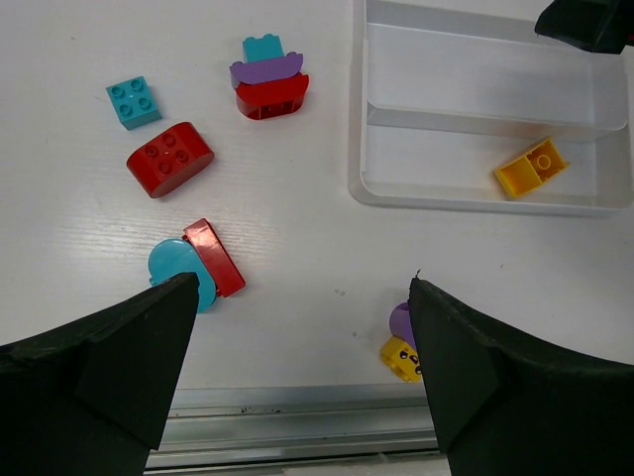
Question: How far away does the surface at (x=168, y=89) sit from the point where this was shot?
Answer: Around 13.4 in.

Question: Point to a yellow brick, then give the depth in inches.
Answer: (x=531, y=167), 13.4 in

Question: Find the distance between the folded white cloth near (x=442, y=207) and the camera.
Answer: No folded white cloth in view.

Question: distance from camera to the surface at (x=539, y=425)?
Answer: Around 2.5 in.

